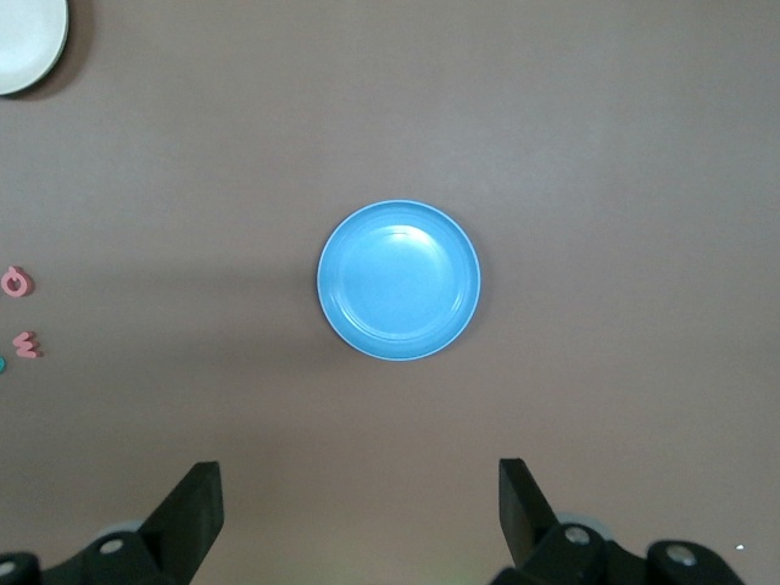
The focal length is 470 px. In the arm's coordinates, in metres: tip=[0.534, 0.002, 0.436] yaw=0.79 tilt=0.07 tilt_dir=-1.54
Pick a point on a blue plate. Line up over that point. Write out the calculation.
Blue plate: at (399, 280)
Spot straight below the gripper: (396, 286)
Offset right in the picture ≈ 0.004 m
Offset up in the picture ≈ 0.006 m
Picture right, in the arm's axes = (cos(yaw), sin(yaw)) = (cos(0.79), sin(0.79)) = (0.704, 0.710)
Picture up, in the arm's axes = (-sin(yaw), cos(yaw)) = (-0.710, 0.704)
Move = offset right × picture right + offset up × picture up = 0.004 × (0.704, 0.710) + 0.006 × (-0.710, 0.704) = (-0.001, 0.007) m
Goal = tip + move = (0.534, 0.002) + (-0.001, 0.007) = (0.533, 0.009) m
Distance to move = √((-0.001)² + 0.007²) = 0.007 m
Lined up already (within 0.02 m)? 0.007 < 0.02, so yes
